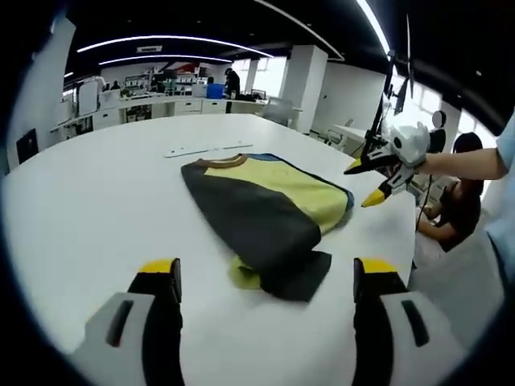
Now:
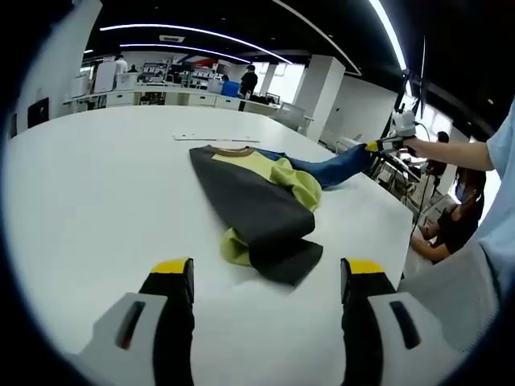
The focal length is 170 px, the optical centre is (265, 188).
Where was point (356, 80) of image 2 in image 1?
[340, 66]
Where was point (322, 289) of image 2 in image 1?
[334, 298]
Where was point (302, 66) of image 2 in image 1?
[284, 58]
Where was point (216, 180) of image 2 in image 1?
[213, 200]
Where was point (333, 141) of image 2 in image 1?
[324, 129]
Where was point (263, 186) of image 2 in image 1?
[262, 198]
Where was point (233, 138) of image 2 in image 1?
[224, 146]
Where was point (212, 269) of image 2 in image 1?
[224, 298]
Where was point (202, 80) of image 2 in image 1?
[186, 85]
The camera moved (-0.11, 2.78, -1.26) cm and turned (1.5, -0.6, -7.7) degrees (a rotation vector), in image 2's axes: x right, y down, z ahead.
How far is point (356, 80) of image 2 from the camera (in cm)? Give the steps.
Same point in image 1: (340, 66)
Lens distortion: too large to triangulate
Estimated depth ~ 383.9 cm
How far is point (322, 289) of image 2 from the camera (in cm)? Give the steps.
Same point in image 1: (334, 298)
Lens distortion: too large to triangulate
Estimated depth ~ 17.5 cm
